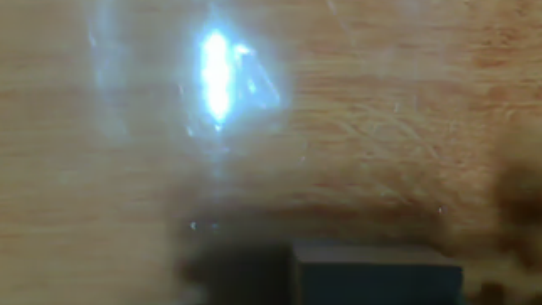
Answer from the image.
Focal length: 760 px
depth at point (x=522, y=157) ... 280 millimeters
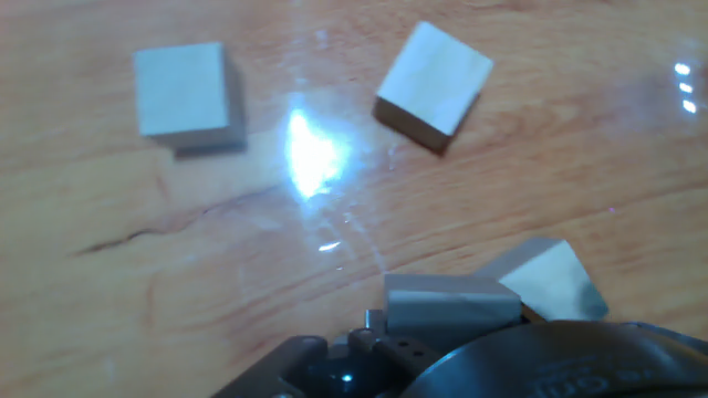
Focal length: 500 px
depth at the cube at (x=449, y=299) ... 179 millimeters
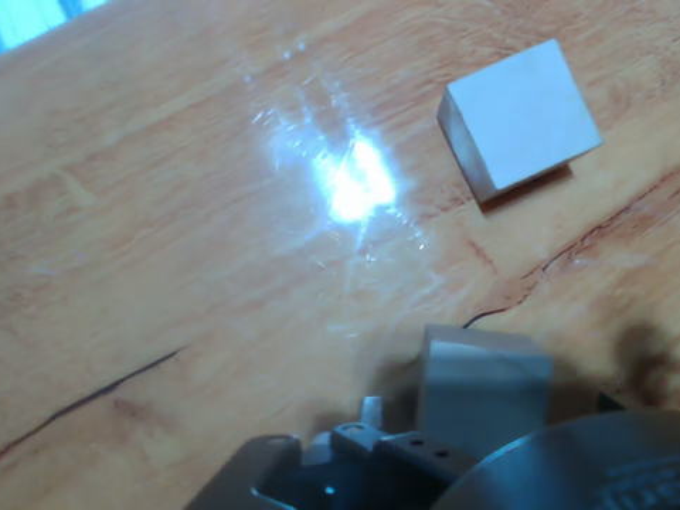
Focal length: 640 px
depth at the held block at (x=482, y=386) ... 256 millimeters
